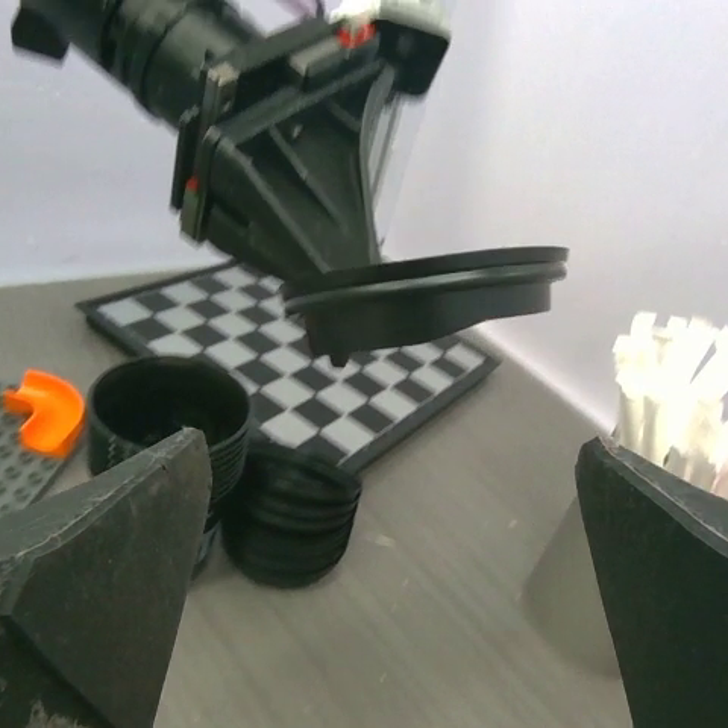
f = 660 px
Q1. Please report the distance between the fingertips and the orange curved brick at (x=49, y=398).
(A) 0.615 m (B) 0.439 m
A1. (B)

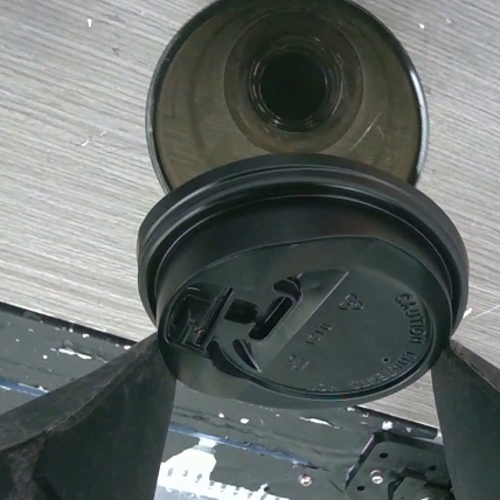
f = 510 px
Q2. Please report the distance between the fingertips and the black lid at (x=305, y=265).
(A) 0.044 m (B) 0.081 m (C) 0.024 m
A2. (A)

